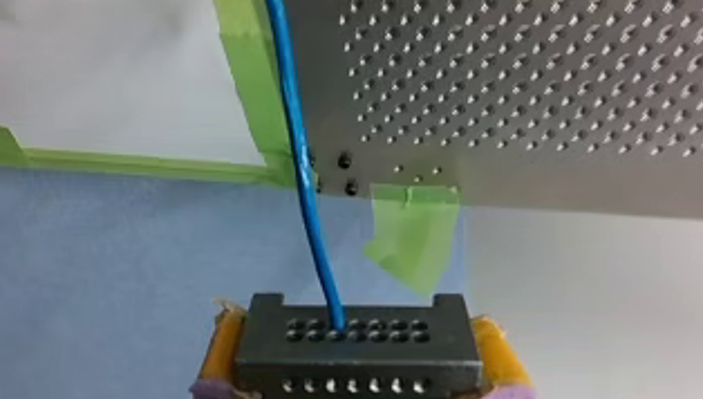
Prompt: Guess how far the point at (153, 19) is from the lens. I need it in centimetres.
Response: 47.4 cm

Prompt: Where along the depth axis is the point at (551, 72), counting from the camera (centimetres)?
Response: 42.9 cm

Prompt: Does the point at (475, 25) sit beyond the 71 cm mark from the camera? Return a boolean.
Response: false

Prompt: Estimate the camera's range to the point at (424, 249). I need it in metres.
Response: 0.540 m

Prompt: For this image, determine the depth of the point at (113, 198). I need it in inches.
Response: 27.4 in

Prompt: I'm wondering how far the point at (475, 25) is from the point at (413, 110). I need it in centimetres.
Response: 8.0 cm

